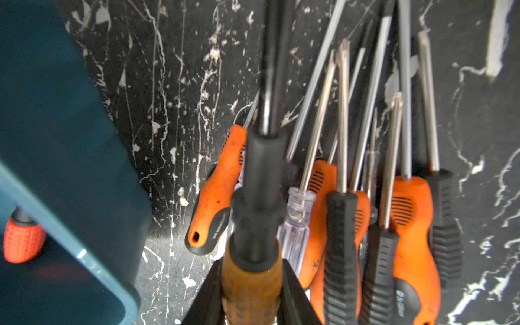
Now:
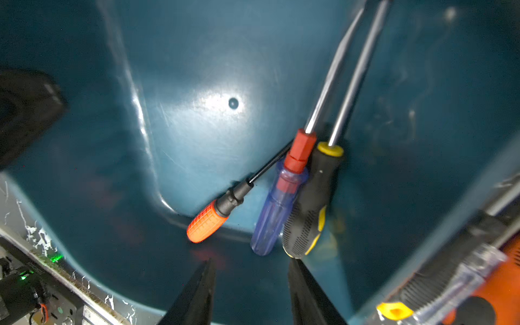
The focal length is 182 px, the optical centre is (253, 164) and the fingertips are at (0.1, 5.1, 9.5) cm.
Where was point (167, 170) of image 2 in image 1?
out of view
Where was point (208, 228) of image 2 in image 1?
[17, 244]
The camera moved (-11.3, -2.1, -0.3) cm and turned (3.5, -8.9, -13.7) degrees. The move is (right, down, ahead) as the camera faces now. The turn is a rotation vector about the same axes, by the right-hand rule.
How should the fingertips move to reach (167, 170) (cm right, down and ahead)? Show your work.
Same point in image 1: out of view, so can't triangulate
Depth by eye ≈ 13.9 cm
Right of the camera = (x - centre x) · depth / focal length = (167 - 253) · 13.9 / 182 = -6.6 cm
Down from the camera = (y - centre y) · depth / focal length = (170 - 164) · 13.9 / 182 = 0.5 cm
Offset = (right, down, depth) - fingertips = (-6.6, 0.5, 13.9) - (0.1, 5.1, 9.5) = (-6.7, -4.6, 4.4) cm
Between the fingers? no
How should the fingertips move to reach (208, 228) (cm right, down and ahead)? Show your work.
Same point in image 1: (17, 244)
Lens distortion: small
With the camera's turn undone = (17, 244) rotated by (-3.5, 8.9, 13.7) degrees = (67, 196)
Disparity in x = 67 - 208 = -141 px
Pixels from centre = 67 - 253 = -186 px
Depth = (focal length · move right - pixels from centre · move ahead) / disparity = (182 · (-11.3) - (-186) · (-0.3)) / (-141) = (-2056.6 - 55.8) / (-141) = -2112.4 / (-141) = 15.0 cm
Right of the camera ≈ -3.7 cm
Down from the camera ≈ 4.9 cm
Offset = (right, down, depth) - fingertips = (-3.7, 4.9, 15.0) - (0.1, 5.1, 9.5) = (-3.8, -0.2, 5.5) cm
Between the fingers? no
